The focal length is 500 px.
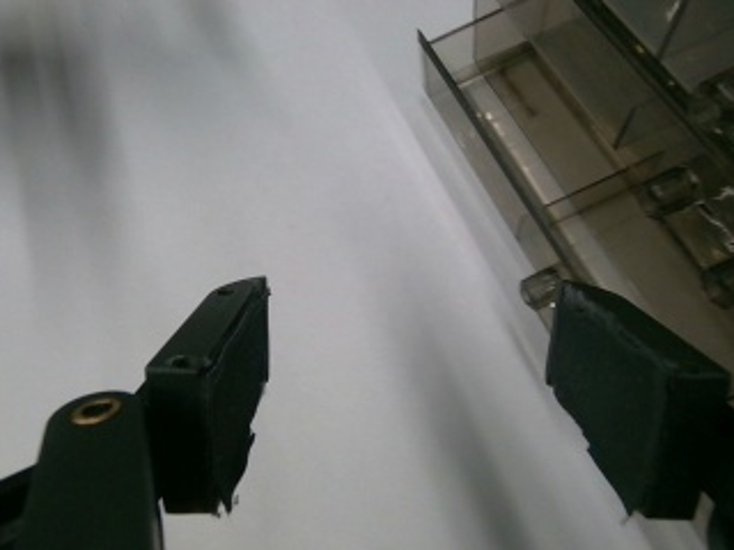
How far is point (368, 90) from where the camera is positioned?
0.716 ft

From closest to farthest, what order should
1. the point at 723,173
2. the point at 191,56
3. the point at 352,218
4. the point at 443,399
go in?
the point at 723,173 < the point at 443,399 < the point at 352,218 < the point at 191,56

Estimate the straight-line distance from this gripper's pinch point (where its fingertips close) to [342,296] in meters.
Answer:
0.075

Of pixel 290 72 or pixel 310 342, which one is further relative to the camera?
pixel 290 72

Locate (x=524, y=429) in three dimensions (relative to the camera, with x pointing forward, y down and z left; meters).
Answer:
(0.157, 0.049, -0.049)

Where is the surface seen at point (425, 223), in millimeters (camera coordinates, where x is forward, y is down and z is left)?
(190, -20, -22)

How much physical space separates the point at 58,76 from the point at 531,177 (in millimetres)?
249

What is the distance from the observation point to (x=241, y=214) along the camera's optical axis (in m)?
0.208

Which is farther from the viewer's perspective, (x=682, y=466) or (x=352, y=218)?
(x=352, y=218)

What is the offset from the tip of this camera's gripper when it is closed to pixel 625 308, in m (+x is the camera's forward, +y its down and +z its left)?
(-0.030, -0.001, -0.036)

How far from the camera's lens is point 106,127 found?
0.242 metres

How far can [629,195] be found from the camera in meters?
0.176

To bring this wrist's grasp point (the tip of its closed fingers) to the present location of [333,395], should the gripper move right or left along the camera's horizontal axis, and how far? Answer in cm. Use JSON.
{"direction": "left", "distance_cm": 1.9}

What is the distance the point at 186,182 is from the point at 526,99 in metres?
0.147

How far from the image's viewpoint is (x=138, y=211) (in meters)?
0.219

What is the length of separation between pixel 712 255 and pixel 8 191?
0.940 ft

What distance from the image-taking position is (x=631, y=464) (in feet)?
0.241

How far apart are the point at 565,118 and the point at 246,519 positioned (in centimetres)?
18.5

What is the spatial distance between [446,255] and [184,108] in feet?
0.481

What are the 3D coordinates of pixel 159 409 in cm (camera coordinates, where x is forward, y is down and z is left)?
(6.7, 1.8, 2.8)

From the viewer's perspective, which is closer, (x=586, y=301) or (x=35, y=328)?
(x=586, y=301)

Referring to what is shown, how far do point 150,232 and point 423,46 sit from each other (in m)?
0.142

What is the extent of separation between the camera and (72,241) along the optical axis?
0.723ft

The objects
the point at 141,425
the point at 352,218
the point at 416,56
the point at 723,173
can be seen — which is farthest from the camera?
the point at 416,56

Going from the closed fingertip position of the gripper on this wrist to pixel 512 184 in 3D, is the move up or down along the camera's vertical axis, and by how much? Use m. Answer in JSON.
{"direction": "up", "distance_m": 0.039}

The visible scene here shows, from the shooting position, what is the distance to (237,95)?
23.3 centimetres

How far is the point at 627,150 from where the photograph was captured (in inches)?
5.46
